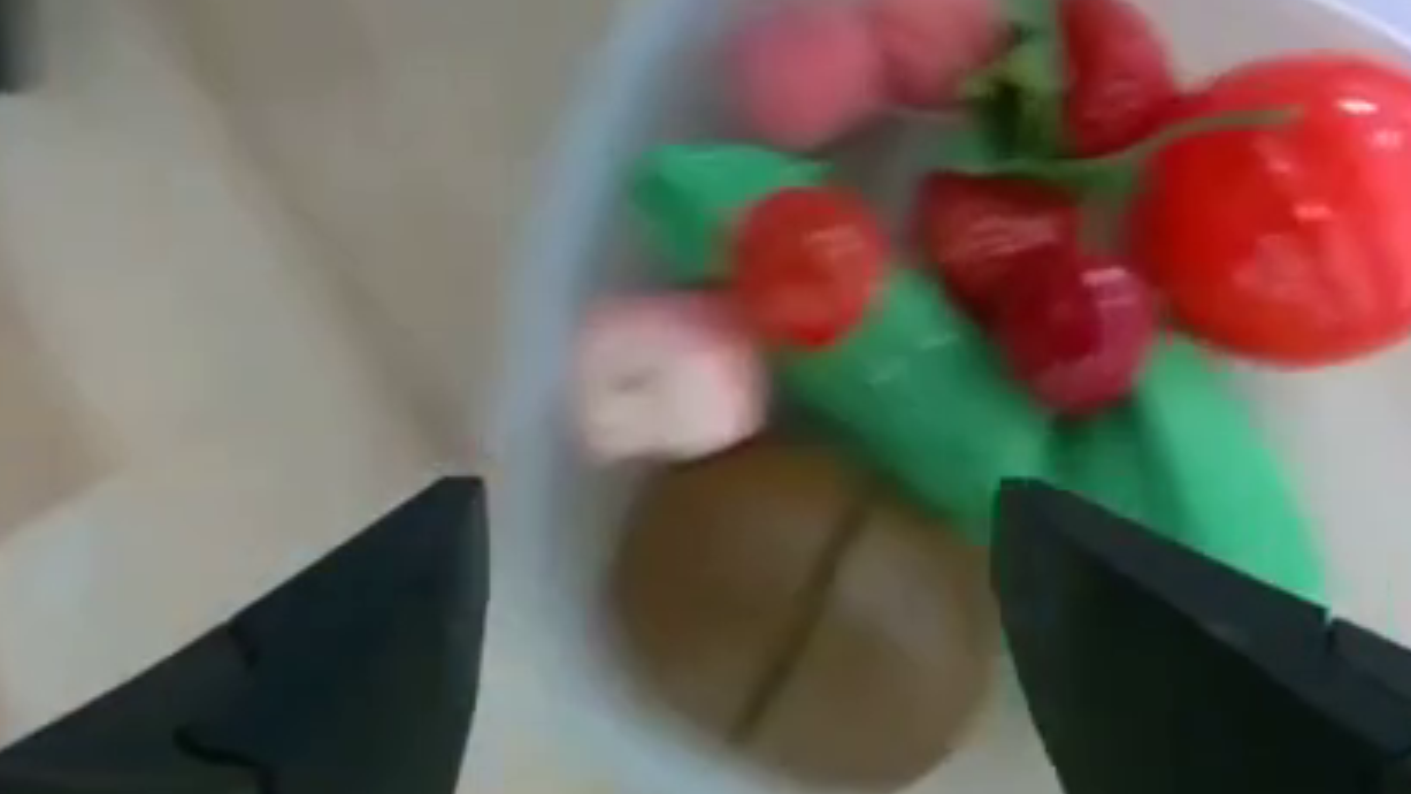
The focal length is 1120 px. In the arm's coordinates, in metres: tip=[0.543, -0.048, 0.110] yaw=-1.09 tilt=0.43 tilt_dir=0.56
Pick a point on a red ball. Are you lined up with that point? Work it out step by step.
Red ball: at (1309, 201)
Spot straight below the gripper: (748, 485)
Offset right in the image ≈ 0.082 m
Offset up in the image ≈ 0.043 m
Image right, in the arm's axes = (cos(yaw), sin(yaw)) = (cos(-1.09), sin(-1.09)) = (0.462, -0.887)
Image up, in the arm's axes = (-sin(yaw), cos(yaw)) = (0.887, 0.462)
Move = offset right × image right + offset up × image up = 0.082 × (0.462, -0.887) + 0.043 × (0.887, 0.462) = (0.076, -0.053) m
New position = tip + move = (0.543, -0.048) + (0.076, -0.053) = (0.619, -0.101) m
Length of the move = √(0.076² + (-0.053)²) = 0.093 m
Lined up (within 0.02 m)? 0.093 ≥ 0.02, so no
